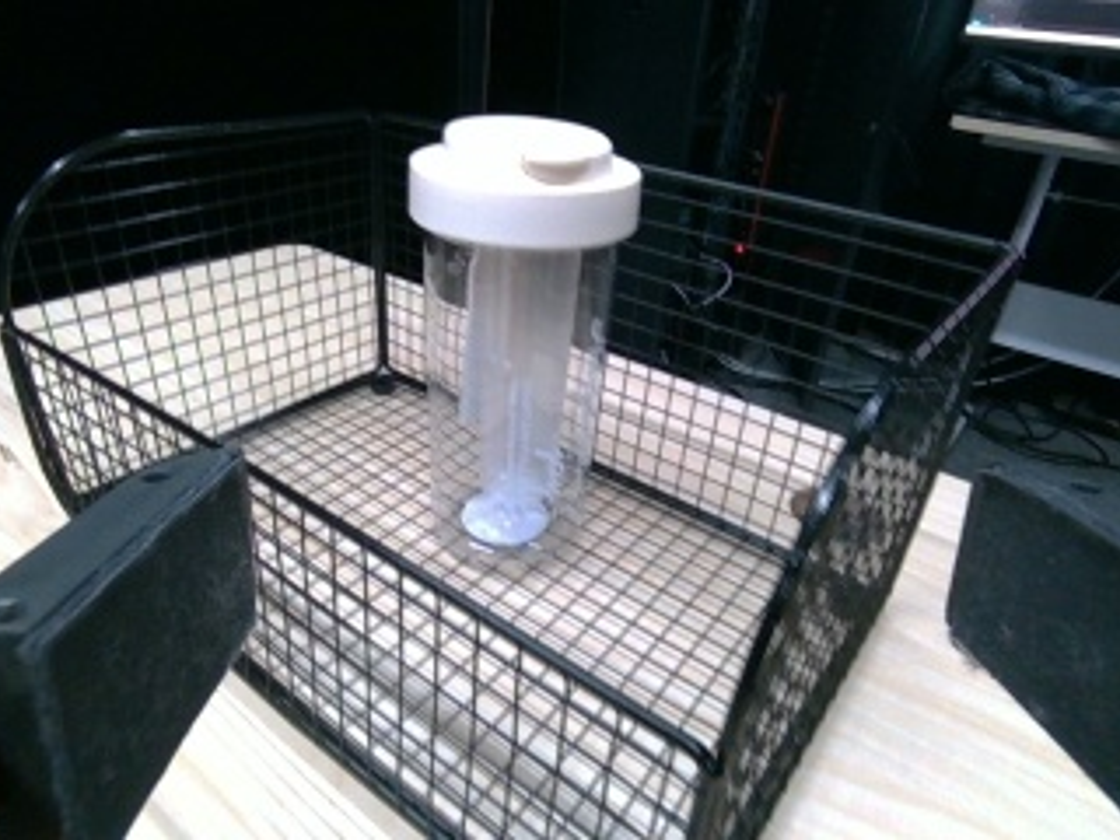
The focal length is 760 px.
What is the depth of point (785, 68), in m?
1.63
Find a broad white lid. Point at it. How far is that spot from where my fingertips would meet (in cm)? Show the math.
Where the fingertips would meet: pixel (584, 464), depth ≈ 11.2 cm
Broad white lid: pixel (523, 183), depth ≈ 25.0 cm
Forward = object depth − fingertip depth = 25.0 − 11.2 = 13.8 cm
Right of the fingertips ≈ -0.9 cm
Down from the fingertips ≈ -8.4 cm
Straight-line distance = √(forward² + right² + down²) = √(13.8² + (-0.9)² + (-8.4)²) = 16.2 cm
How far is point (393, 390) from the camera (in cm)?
48.5
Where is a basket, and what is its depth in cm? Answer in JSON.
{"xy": [201, 348], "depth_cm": 52.4}
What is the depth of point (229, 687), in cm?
28.2
